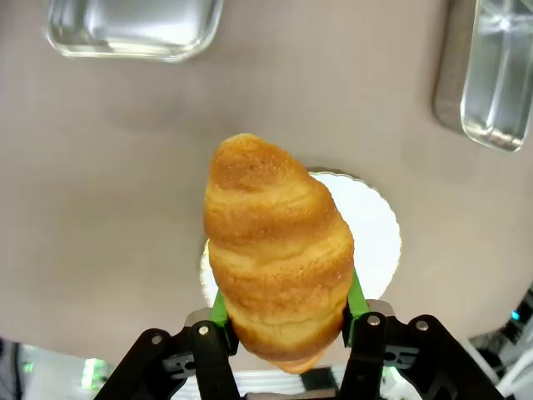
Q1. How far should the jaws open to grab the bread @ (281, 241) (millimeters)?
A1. 52 millimeters

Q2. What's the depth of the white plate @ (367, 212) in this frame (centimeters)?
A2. 30.1 centimeters

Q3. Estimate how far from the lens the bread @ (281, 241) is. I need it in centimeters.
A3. 9.5 centimeters

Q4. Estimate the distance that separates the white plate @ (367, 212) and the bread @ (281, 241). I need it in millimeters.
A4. 228 millimeters

